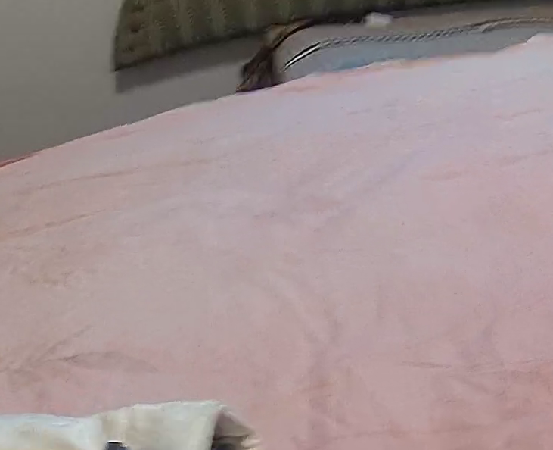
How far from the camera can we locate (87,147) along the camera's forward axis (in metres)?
0.56

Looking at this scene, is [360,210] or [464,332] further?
[360,210]

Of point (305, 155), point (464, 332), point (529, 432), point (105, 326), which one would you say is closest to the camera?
point (529, 432)

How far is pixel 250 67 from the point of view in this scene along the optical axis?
1.18 m

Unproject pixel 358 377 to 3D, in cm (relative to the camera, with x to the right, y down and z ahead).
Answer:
(3.1, 5.4, 20.1)

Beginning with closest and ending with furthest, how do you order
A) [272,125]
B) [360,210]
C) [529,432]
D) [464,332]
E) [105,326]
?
[529,432] < [464,332] < [105,326] < [360,210] < [272,125]

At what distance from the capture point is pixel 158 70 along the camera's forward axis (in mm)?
1292

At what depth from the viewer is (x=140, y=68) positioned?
1.29m

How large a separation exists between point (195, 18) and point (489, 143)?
99.6cm

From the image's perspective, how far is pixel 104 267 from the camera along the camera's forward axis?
0.32 meters

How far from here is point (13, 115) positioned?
132.8 cm

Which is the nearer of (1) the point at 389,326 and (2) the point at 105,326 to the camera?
(1) the point at 389,326

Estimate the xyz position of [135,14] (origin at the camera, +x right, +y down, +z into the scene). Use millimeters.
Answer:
(-298, -487, 1211)

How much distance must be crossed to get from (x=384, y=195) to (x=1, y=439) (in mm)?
246

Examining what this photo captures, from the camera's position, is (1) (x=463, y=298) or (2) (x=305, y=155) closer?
(1) (x=463, y=298)

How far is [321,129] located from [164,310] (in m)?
0.23

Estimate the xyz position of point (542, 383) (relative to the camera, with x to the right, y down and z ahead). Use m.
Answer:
(0.095, 0.050, 0.180)

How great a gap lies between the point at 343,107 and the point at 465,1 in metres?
0.91

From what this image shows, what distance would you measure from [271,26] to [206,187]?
0.93m

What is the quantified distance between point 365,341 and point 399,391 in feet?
0.10

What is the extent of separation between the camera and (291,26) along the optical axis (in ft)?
3.94

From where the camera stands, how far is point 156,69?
4.233ft

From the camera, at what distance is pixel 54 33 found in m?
1.25
